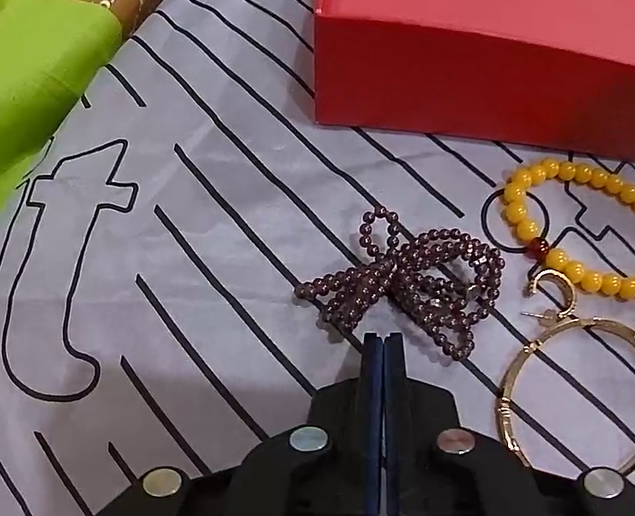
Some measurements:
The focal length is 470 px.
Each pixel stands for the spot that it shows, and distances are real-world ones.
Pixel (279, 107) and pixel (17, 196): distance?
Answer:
As the crow flies, pixel (279, 107) to pixel (17, 196) is 110 mm.
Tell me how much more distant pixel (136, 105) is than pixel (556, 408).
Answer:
Relative to pixel (556, 408), pixel (136, 105) is further back by 51 mm.
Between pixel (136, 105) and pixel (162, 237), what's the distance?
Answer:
Pixel (136, 105) and pixel (162, 237) are 64 mm apart.
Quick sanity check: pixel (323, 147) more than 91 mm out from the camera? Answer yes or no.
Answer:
yes
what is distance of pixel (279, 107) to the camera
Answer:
Seen from the camera, pixel (279, 107) lies at a depth of 176 mm.
